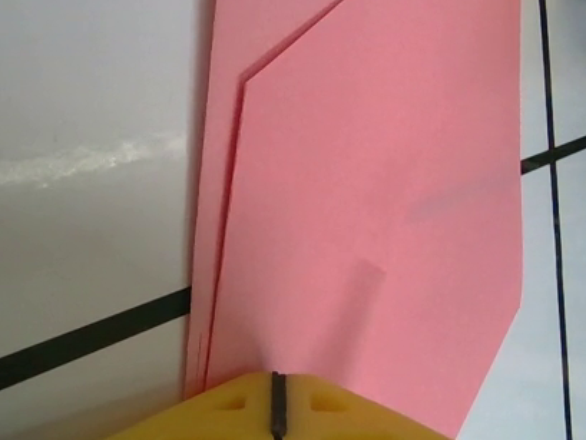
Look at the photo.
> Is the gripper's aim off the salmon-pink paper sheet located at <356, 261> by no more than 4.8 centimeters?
yes
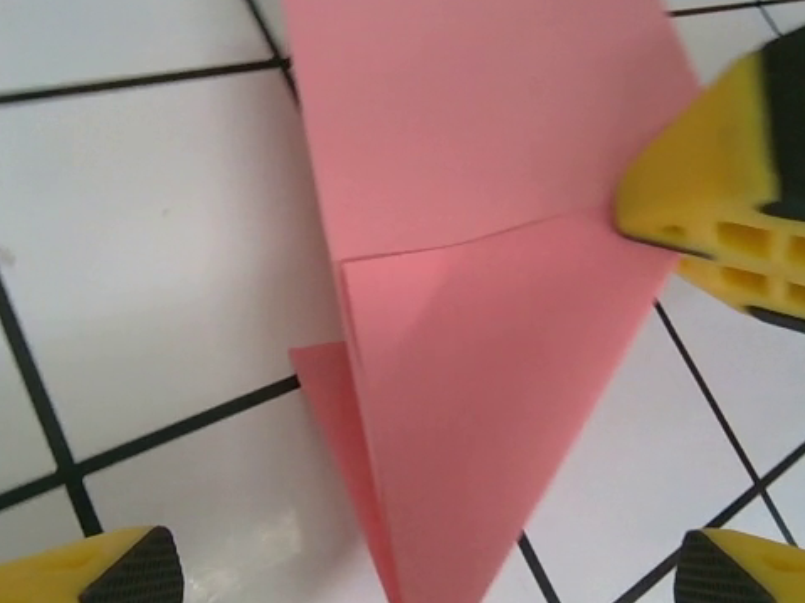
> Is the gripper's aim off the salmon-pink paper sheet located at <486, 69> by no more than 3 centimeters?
no
